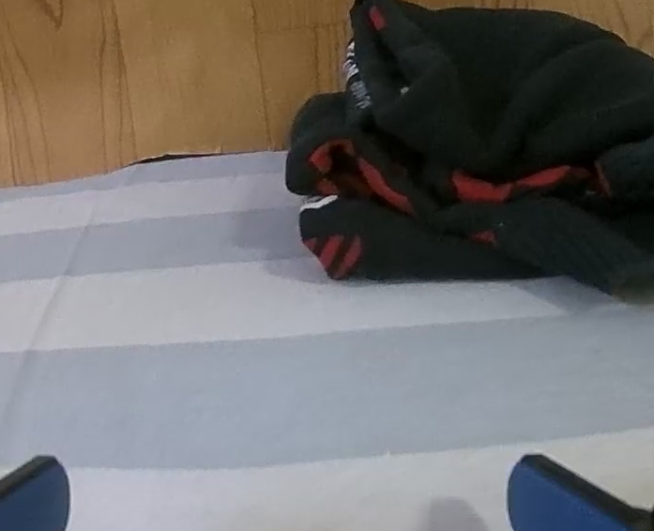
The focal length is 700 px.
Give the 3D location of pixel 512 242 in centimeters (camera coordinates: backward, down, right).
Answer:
(-25.7, -0.9, 6.9)

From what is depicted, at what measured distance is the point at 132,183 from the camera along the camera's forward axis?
0.401m

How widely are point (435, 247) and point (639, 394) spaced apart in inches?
3.76

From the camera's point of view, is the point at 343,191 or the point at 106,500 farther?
the point at 343,191

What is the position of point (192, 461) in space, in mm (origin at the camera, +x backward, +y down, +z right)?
(-200, 58, -39)

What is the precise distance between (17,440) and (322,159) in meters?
0.160

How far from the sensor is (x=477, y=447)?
0.195 meters

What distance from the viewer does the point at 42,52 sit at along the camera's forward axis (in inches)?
16.73

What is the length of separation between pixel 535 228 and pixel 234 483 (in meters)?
0.142

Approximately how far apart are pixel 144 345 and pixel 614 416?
16.6 centimetres

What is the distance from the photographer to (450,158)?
27.4 centimetres

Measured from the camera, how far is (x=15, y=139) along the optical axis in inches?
17.82

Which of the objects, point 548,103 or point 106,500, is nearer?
point 106,500

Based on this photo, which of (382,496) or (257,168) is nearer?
(382,496)

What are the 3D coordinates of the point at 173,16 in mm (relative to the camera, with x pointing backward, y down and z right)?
(-426, -161, -97)

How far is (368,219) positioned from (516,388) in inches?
3.54

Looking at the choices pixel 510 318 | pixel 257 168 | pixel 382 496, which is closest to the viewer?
pixel 382 496

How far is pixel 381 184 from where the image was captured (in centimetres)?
27.7

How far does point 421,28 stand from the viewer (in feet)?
0.982

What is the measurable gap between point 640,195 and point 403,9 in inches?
5.43

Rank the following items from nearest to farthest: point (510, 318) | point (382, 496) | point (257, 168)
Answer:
point (382, 496), point (510, 318), point (257, 168)

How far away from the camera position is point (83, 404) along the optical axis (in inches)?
8.96

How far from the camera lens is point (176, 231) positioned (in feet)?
1.100
